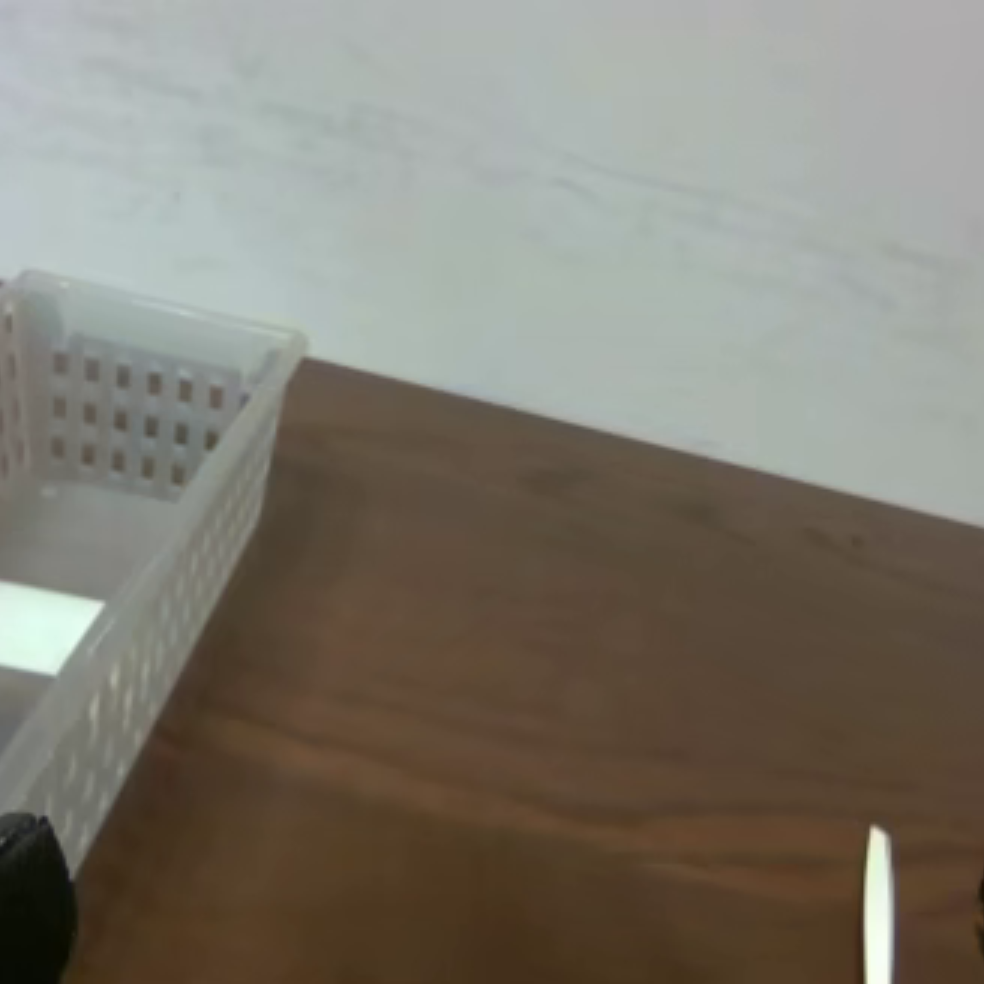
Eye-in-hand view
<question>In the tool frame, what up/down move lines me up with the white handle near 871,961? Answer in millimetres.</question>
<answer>Shift 184 millimetres down.</answer>
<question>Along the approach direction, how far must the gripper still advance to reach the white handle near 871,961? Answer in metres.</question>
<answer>0.157 metres along the approach axis.</answer>
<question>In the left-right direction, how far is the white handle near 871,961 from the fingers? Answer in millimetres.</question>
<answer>Probably 117 millimetres to the right.</answer>
